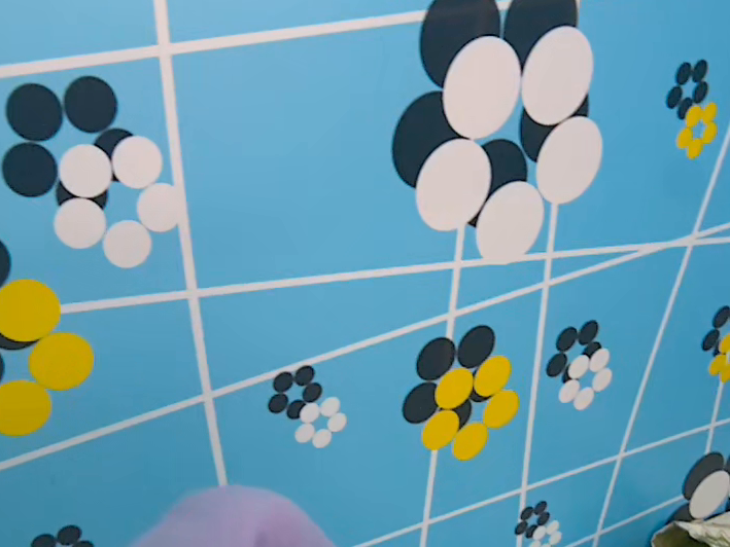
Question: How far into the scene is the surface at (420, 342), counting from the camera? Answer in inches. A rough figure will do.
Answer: 19 inches

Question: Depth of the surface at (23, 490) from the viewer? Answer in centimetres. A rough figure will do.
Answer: 38 centimetres

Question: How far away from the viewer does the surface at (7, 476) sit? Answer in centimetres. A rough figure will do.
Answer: 37 centimetres

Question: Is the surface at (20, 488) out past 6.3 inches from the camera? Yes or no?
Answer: yes

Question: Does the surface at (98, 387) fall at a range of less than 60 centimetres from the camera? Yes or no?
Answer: yes

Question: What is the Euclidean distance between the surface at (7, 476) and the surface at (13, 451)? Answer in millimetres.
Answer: 16 millimetres

